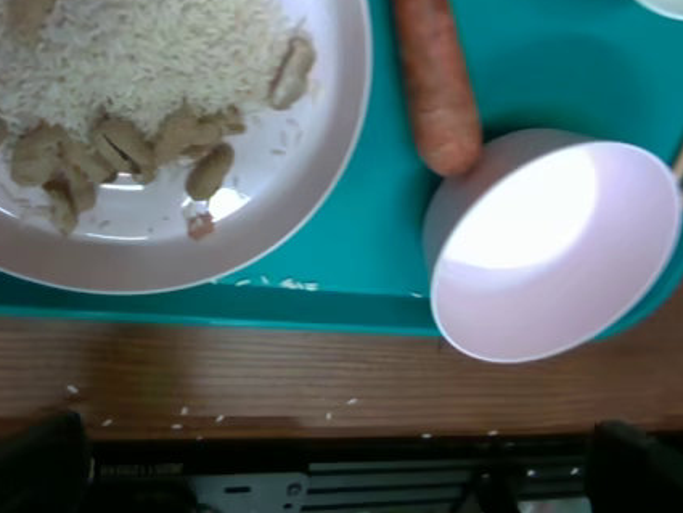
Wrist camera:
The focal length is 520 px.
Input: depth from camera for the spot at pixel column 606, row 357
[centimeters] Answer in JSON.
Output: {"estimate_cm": 37.0}
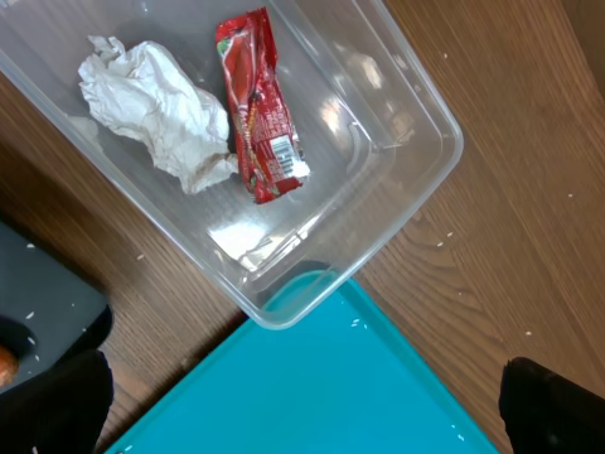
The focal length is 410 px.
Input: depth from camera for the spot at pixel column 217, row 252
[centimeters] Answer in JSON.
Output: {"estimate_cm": 33.7}
